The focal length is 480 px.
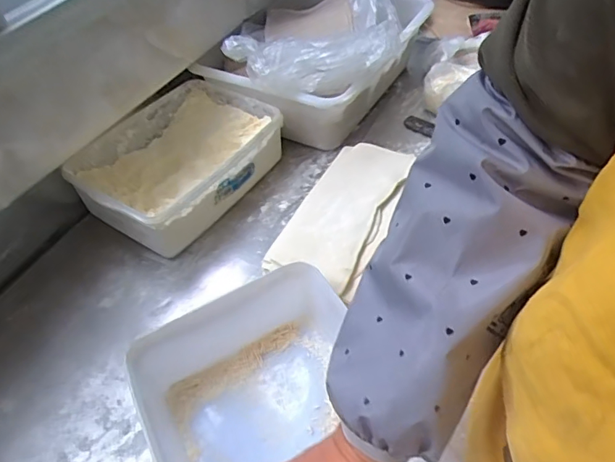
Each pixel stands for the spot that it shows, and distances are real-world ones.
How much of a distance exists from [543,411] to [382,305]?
0.356ft

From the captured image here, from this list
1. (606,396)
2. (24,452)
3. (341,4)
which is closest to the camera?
(606,396)

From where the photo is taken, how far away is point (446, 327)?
10.76 inches

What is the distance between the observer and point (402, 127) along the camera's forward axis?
826 millimetres

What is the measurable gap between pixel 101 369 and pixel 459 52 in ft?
2.513

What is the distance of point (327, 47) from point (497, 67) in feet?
1.360

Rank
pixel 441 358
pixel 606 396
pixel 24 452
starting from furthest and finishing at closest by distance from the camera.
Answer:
1. pixel 24 452
2. pixel 441 358
3. pixel 606 396

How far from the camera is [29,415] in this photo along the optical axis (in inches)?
20.47

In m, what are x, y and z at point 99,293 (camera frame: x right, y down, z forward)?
(-0.271, 0.082, 0.624)

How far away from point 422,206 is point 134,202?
0.488m

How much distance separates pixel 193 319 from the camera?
48.3 cm

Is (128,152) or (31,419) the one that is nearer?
(31,419)

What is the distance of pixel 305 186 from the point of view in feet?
2.416

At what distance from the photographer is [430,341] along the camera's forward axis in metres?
0.277

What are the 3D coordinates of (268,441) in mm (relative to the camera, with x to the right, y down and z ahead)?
(-40, 213, 486)

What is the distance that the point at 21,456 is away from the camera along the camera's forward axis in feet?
1.612

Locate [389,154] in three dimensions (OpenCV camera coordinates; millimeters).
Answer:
(119, -112, 699)

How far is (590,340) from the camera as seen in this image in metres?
0.192

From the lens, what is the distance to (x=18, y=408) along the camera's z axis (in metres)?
0.526

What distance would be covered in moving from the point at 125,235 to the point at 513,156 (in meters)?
0.543

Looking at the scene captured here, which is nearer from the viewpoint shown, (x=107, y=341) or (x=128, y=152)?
(x=107, y=341)

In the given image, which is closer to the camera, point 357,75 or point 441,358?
point 441,358

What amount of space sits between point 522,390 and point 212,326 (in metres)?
0.323
